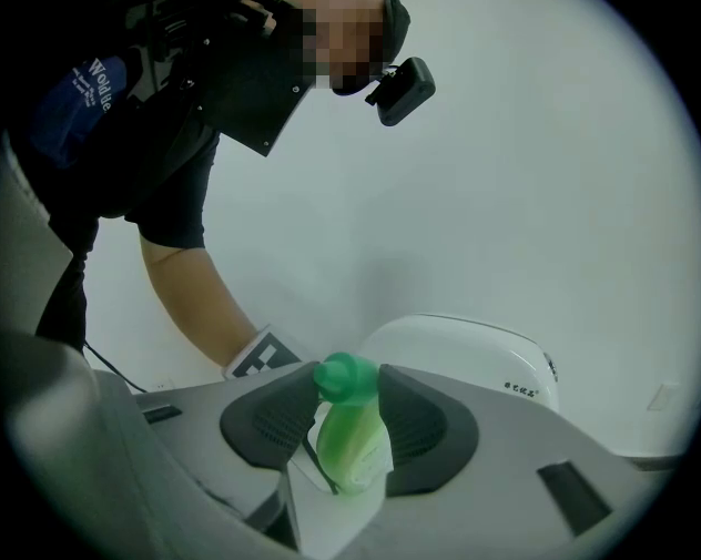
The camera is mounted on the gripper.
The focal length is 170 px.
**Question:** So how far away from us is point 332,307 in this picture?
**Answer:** It's roughly 0.868 meters from the lens.

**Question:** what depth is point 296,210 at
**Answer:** Its depth is about 0.773 meters.

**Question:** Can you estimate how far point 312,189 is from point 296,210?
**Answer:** It's about 0.148 meters.

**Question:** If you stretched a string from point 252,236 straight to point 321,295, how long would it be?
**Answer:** About 0.436 meters apart.

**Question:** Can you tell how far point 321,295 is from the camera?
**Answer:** Roughly 0.859 meters.

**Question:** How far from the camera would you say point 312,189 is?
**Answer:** Point 312,189 sits about 0.801 meters away.

